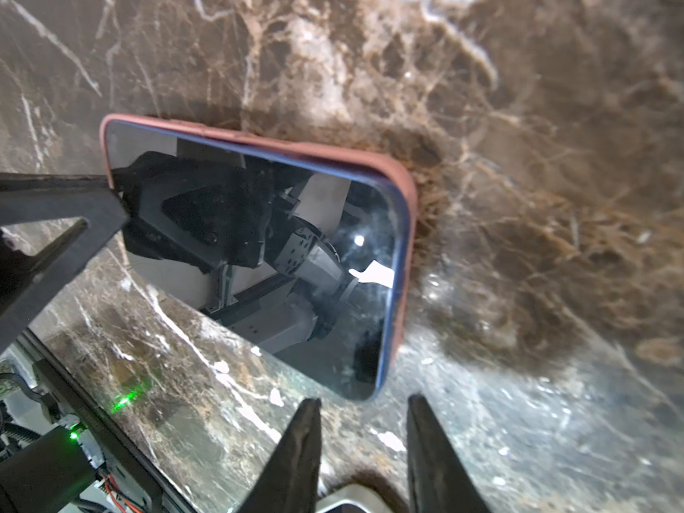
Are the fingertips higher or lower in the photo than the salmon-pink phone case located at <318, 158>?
lower
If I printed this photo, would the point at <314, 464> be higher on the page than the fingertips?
no
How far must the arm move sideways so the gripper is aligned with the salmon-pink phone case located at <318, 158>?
1.3 cm to the left
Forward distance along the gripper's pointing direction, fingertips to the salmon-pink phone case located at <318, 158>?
~3.5 cm
